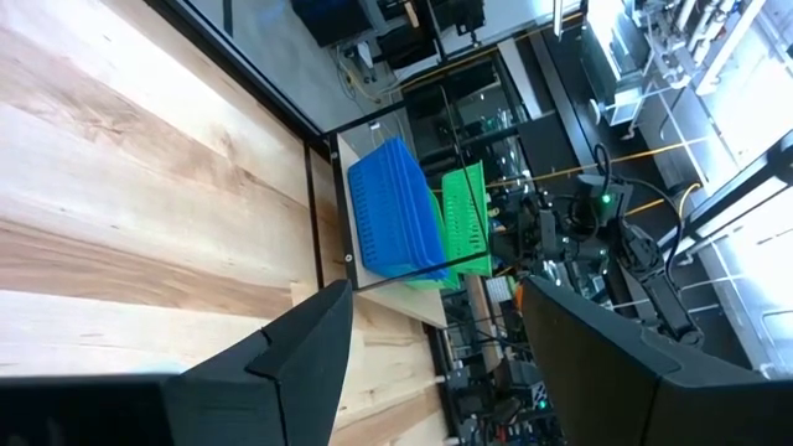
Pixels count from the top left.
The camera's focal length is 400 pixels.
depth of the blue basket located at (x=400, y=243)
Give it in m. Digits only. 0.415
What left-right shift would put the TCP in line with the blue basket located at (x=400, y=243) in m? Digits only. Use signs: + is right. -0.011
